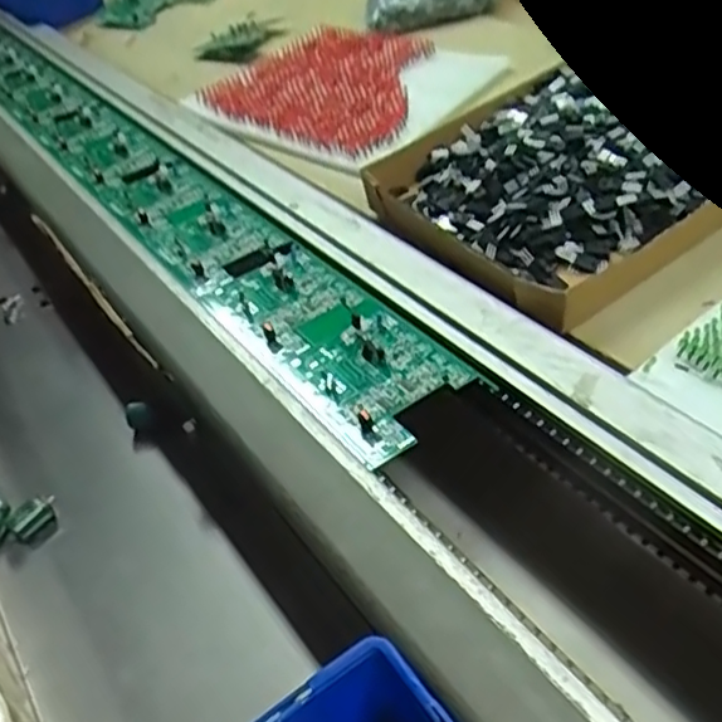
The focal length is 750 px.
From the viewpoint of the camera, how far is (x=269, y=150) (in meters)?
0.73

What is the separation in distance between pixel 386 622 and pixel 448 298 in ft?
0.75

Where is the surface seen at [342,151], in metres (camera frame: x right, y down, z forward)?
(-0.017, -0.195, 0.697)

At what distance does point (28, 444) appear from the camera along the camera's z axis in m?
0.59

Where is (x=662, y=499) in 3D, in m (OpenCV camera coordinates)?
(0.148, 0.068, 0.367)

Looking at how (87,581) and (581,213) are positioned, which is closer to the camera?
(87,581)

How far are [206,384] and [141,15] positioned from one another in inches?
35.67

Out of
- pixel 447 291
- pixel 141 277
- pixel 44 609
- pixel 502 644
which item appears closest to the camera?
pixel 502 644

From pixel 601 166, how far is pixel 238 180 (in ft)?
1.07

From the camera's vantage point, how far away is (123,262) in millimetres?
590

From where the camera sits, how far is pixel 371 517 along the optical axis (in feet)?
1.22

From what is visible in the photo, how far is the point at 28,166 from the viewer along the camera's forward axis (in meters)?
0.77

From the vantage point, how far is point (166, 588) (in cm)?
43.0

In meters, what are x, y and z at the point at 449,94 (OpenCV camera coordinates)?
(0.087, -0.261, 0.734)

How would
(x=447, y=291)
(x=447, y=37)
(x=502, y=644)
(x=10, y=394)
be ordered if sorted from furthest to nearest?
1. (x=447, y=37)
2. (x=10, y=394)
3. (x=447, y=291)
4. (x=502, y=644)

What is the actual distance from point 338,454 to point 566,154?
303 millimetres

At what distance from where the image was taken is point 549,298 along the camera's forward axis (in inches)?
18.46

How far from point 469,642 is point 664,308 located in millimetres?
269

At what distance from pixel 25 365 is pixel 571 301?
0.47 m

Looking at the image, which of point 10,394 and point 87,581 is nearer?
point 87,581

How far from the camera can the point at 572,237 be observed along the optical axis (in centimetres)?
51.8

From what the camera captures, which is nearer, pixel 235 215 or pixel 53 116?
pixel 235 215

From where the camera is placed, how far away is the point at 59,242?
63.2 cm
